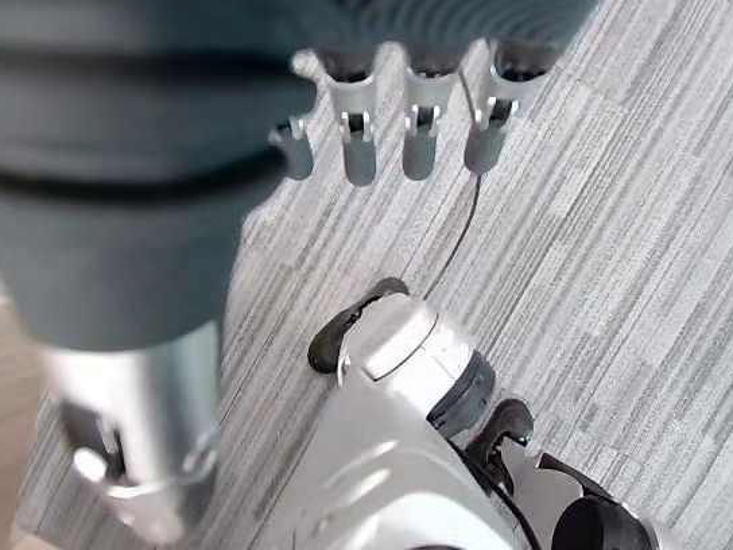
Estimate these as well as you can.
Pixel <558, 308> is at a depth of 0.640 meters.
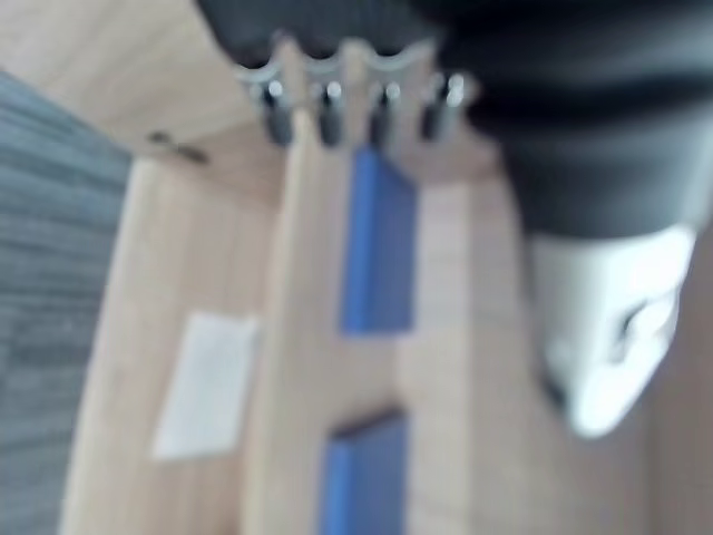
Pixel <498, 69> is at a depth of 0.054 meters.
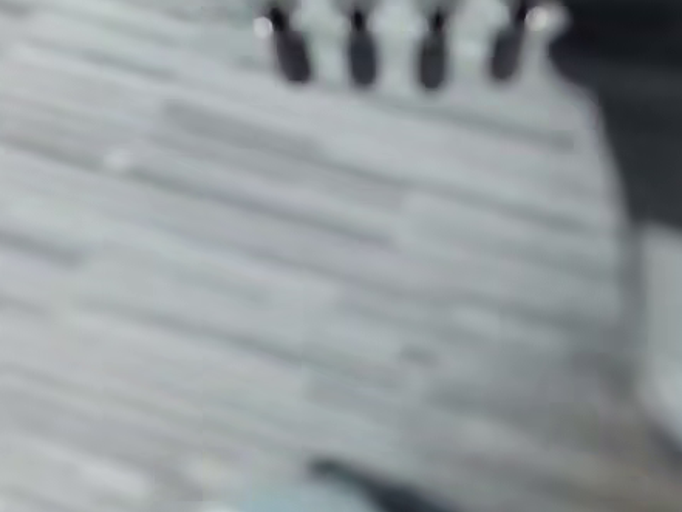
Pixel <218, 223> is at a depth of 0.582 meters.
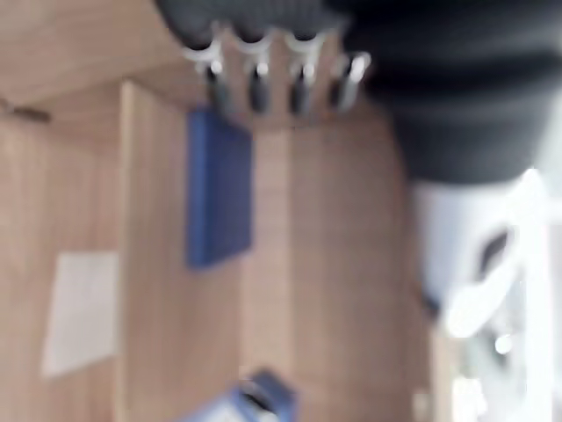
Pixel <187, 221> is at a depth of 0.453 meters.
